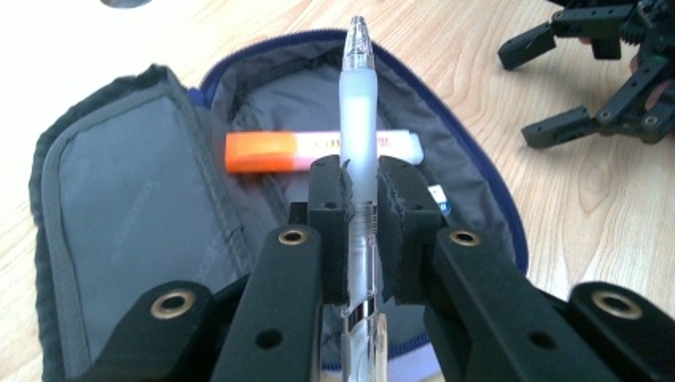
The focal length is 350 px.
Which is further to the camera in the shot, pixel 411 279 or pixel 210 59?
pixel 210 59

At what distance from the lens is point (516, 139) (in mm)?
260

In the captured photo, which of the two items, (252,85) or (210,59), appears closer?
(252,85)

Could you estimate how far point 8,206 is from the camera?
0.20m

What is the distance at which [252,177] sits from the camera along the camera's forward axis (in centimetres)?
21.2

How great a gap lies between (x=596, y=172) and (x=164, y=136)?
0.953 ft

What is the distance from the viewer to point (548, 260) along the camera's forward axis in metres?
0.21

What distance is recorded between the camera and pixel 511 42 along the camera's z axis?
0.28 metres

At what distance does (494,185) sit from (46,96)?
1.009 feet

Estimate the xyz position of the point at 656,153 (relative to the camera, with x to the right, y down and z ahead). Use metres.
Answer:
(0.244, -0.029, 0.263)

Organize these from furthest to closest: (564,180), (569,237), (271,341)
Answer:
1. (564,180)
2. (569,237)
3. (271,341)

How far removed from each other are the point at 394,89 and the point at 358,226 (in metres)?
0.17

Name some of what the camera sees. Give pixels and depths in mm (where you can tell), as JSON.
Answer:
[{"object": "orange highlighter", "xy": [258, 152], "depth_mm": 200}, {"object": "clear pen", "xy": [355, 120]}, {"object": "open grey pencil case", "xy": [136, 215], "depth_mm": 177}]

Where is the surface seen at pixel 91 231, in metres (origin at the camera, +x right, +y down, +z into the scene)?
(-0.126, 0.021, 0.176)

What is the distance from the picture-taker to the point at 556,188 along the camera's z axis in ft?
0.79

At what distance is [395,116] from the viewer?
24.4cm

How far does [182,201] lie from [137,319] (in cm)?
13.0

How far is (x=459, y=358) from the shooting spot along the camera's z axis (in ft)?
0.22
